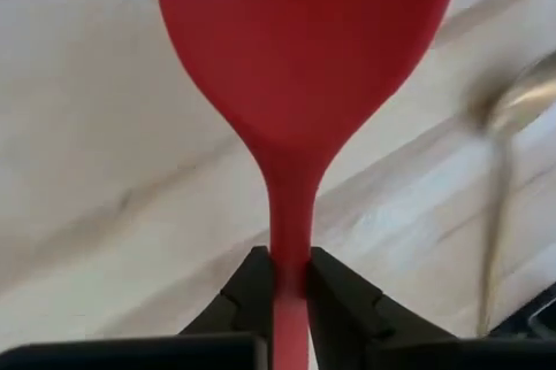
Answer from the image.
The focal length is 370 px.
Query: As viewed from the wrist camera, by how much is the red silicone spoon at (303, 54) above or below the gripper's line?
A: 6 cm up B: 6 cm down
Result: A
